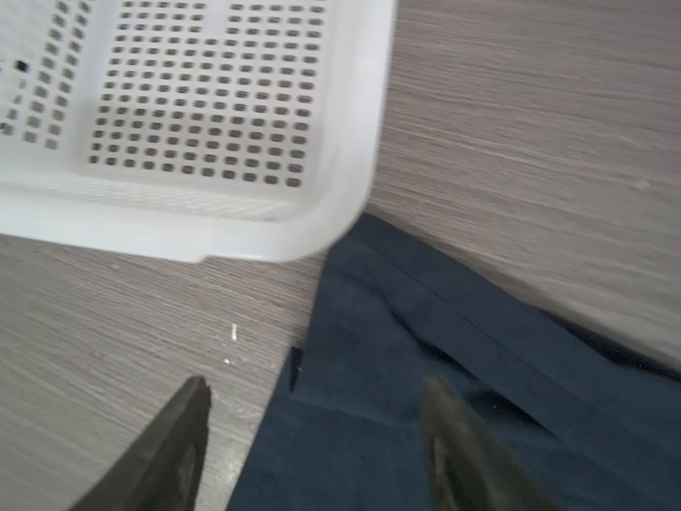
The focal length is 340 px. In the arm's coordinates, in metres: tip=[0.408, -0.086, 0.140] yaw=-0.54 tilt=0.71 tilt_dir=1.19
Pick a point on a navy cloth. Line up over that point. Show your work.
Navy cloth: at (632, 443)
Where the gripper would land: (328, 342)
Error right in the picture ≈ 0.165 m
Error up in the picture ≈ -0.047 m
Picture right, in the arm's axes = (cos(yaw), sin(yaw)) = (cos(-0.54), sin(-0.54)) = (0.858, -0.514)
Picture up, in the arm's axes = (-sin(yaw), cos(yaw)) = (0.514, 0.858)
Move = error right · picture right + error up · picture up = 0.165 · (0.858, -0.514) + (-0.047) · (0.514, 0.858) = (0.117, -0.125) m
Goal = tip + move = (0.408, -0.086) + (0.117, -0.125) = (0.525, -0.211) m
Length of the move = √(0.117² + (-0.125)²) = 0.171 m
Lined up already (within 0.02 m)? 0.171 ≥ 0.02, so no
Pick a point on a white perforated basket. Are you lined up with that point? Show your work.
White perforated basket: at (119, 82)
Where the gripper would land: (328, 342)
Error right in the picture ≈ -0.162 m
Error up in the picture ≈ 0.181 m
Picture right, in the arm's axes = (cos(yaw), sin(yaw)) = (cos(-0.54), sin(-0.54)) = (0.858, -0.514)
Picture up, in the arm's axes = (-sin(yaw), cos(yaw)) = (0.514, 0.858)
Move = error right · picture right + error up · picture up = -0.162 · (0.858, -0.514) + 0.181 · (0.514, 0.858) = (-0.046, 0.239) m
Goal = tip + move = (0.408, -0.086) + (-0.046, 0.239) = (0.362, 0.153) m
Length of the move = √((-0.046)² + 0.239²) = 0.243 m
Lined up (within 0.02 m)? 0.243 ≥ 0.02, so no
